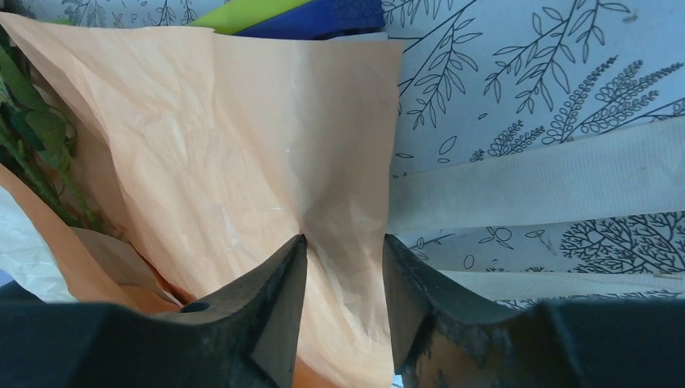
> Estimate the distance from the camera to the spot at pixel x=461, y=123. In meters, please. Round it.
0.12 meters.
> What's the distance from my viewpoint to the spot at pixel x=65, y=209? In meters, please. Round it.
0.31 meters.
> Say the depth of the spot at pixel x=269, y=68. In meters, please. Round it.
0.14 meters.
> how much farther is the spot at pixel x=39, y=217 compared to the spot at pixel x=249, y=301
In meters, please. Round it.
0.12 meters.
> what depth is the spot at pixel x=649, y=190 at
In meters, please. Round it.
0.10 meters.
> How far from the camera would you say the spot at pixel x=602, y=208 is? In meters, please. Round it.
0.11 meters.
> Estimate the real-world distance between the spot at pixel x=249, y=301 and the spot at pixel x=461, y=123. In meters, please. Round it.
0.09 meters.
